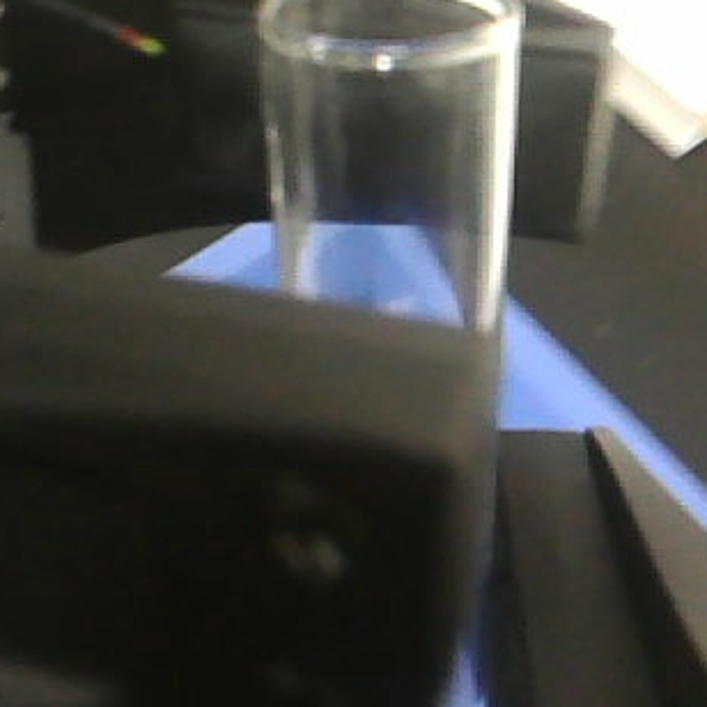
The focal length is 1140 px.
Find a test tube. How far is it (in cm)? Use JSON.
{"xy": [386, 63], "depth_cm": 10.4}
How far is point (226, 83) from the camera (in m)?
0.146
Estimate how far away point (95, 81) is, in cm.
15.2
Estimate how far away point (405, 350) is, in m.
0.065
